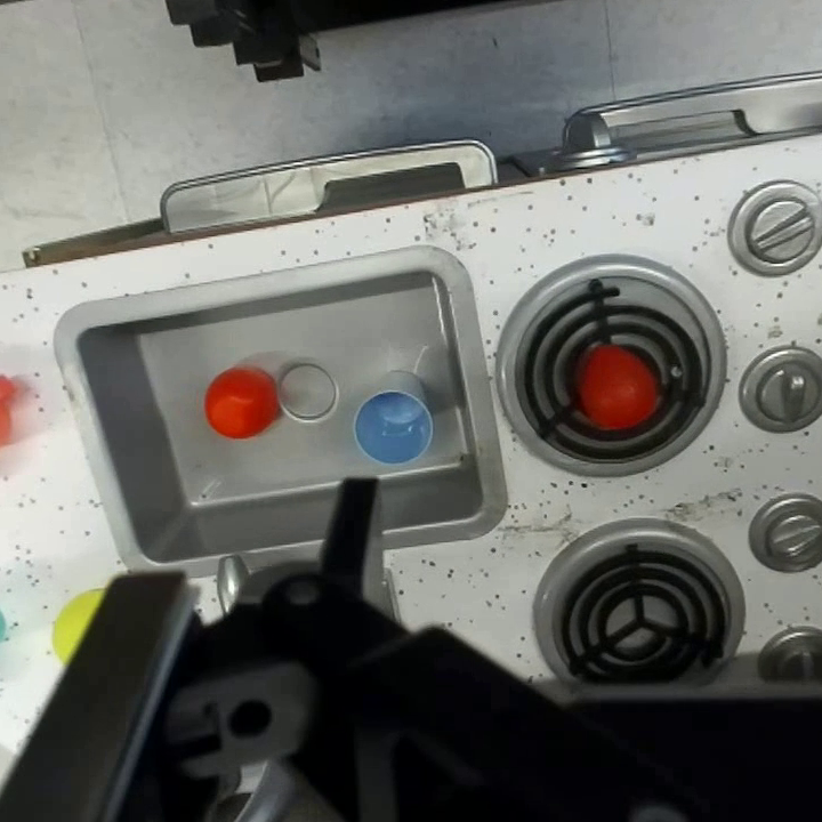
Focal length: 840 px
**Question:** Width of the blue cup please. Use mm. Digits only.
**Answer:** 46

**Question:** Is the sink more than 110 mm wide, edge to edge?
**Answer:** Yes

**Question:** Hey, how wide's the stove plate? Use mm. Digits only.
**Answer:** 129

**Question:** Length of the sink? Use mm. Digits only.
**Answer:** 241

**Question:** How far off is the blue cup from whoever took this picture? Use mm. Digits only.
**Answer:** 499

